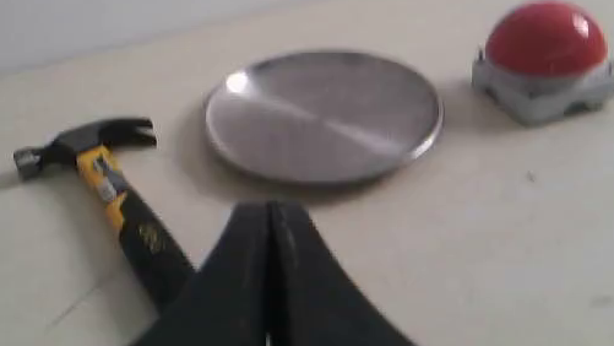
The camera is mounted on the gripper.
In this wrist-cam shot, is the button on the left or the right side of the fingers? right
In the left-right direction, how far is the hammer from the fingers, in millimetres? 112 mm to the left
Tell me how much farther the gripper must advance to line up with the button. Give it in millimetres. 350 mm
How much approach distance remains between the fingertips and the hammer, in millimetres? 276 mm
